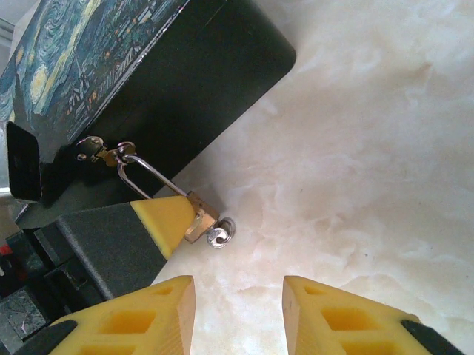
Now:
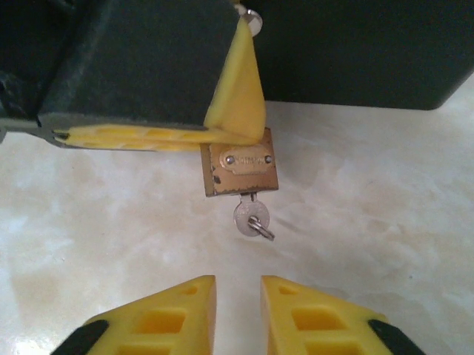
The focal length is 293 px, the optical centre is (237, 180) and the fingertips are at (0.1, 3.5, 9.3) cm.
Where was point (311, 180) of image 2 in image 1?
[261, 217]
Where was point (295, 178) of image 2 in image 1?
[251, 223]
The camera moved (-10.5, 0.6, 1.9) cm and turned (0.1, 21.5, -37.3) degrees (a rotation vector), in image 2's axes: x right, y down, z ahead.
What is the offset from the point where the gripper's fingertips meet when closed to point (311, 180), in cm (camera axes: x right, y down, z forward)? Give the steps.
In image 1: (261, 217)
Lens distortion: small
With the camera's turn undone = (261, 217) rotated by (-0.1, -21.5, 37.3) degrees = (127, 191)
Parallax in x = 127 - 311 = -184 px
Pixels from centre = 127 - 237 = -110 px
Depth = (focal length * move right - pixels from centre * move ahead) / parallax = (293 * (-10.5) - (-110) * 1.9) / (-184) = (-3076.5 - (-209)) / (-184) = -2867.5 / (-184) = 15.6 cm
Right of the camera = (x - centre x) * depth / focal length = (311 - 237) * 15.6 / 293 = 3.9 cm
Down from the camera = (y - centre y) * depth / focal length = (180 - 180) * 15.6 / 293 = 0.0 cm
From the fingertips = (right, down, depth) - fingertips = (3.9, 0.0, 15.6) - (0.1, 3.5, 9.3) = (3.8, -3.5, 6.3) cm
Is that point where the fingertips would close? no
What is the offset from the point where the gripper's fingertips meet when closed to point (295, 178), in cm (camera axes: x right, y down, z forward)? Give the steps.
In image 1: (251, 223)
Lens distortion: small
With the camera's turn undone = (251, 223) rotated by (-0.1, -21.5, 37.3) degrees = (113, 190)
Parallax in x = 113 - 295 = -182 px
Pixels from centre = 113 - 237 = -124 px
Depth = (focal length * move right - pixels from centre * move ahead) / parallax = (293 * (-10.5) - (-124) * 1.9) / (-182) = (-3076.5 - (-235.6)) / (-182) = -2840.9 / (-182) = 15.6 cm
Right of the camera = (x - centre x) * depth / focal length = (295 - 237) * 15.6 / 293 = 3.1 cm
Down from the camera = (y - centre y) * depth / focal length = (178 - 180) * 15.6 / 293 = -0.1 cm
From the fingertips = (right, down, depth) - fingertips = (3.1, -0.1, 15.6) - (0.1, 3.5, 9.3) = (3.0, -3.6, 6.3) cm
Is that point where the fingertips would close? no
